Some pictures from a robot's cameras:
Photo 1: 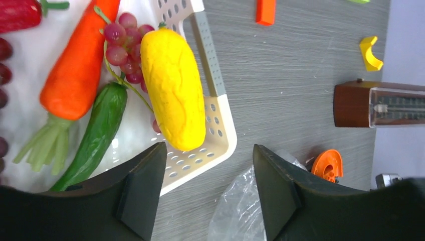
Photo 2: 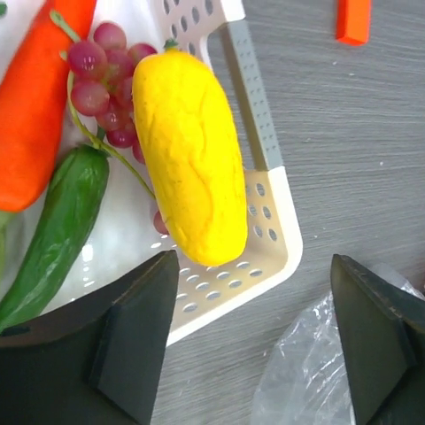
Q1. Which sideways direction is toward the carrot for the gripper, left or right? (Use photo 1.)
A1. Left

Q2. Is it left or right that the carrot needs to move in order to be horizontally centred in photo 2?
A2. Right

